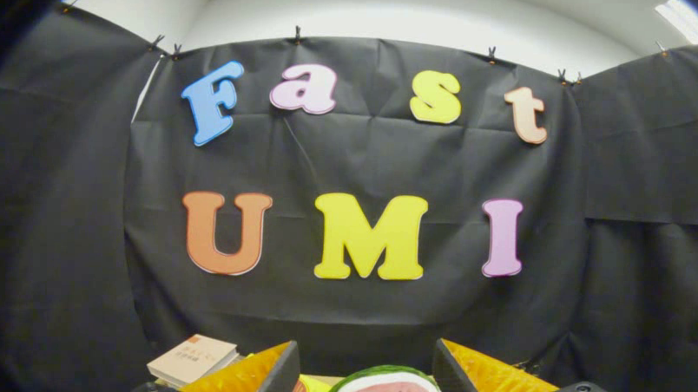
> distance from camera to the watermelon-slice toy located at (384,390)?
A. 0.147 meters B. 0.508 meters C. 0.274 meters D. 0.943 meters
B
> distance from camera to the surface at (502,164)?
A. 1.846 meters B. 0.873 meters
B
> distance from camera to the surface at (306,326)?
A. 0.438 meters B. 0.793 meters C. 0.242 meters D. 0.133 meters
B
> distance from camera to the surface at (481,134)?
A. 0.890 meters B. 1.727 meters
A
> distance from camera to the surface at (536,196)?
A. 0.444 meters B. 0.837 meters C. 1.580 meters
B
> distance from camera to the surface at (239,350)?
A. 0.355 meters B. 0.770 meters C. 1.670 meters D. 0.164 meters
B
